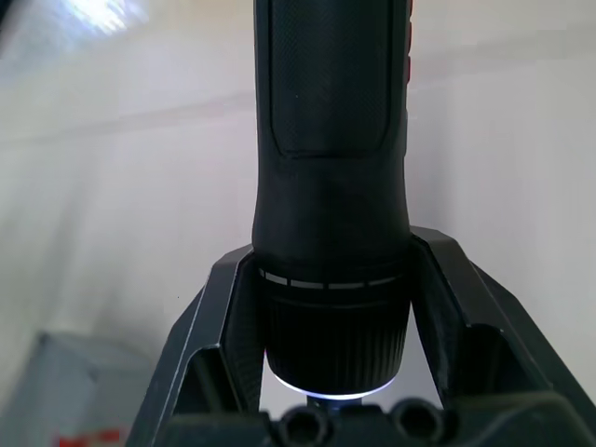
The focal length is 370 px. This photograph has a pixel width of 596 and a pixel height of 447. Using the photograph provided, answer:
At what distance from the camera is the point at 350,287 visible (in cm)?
7.3

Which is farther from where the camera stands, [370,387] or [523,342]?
[370,387]

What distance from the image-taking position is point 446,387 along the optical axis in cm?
6.4

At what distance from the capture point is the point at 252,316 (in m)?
0.078

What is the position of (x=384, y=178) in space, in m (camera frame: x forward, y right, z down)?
(0.072, 0.017, -0.009)

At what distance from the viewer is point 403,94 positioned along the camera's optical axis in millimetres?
71

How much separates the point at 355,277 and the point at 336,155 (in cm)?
2.4

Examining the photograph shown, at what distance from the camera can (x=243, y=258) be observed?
0.079 m

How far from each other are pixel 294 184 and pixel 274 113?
0.014m

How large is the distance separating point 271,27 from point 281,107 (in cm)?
1.5

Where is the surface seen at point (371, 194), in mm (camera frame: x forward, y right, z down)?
(71, 14, -6)

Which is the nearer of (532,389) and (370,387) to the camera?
(532,389)

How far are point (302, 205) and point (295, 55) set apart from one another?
28mm

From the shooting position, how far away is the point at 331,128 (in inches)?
2.63

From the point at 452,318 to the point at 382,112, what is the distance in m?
0.039

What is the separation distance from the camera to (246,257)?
0.264ft

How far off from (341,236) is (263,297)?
0.024 metres

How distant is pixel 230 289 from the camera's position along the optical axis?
7.0 centimetres

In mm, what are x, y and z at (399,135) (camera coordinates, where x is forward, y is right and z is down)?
(72, 20, -17)

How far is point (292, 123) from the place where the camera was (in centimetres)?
6.8
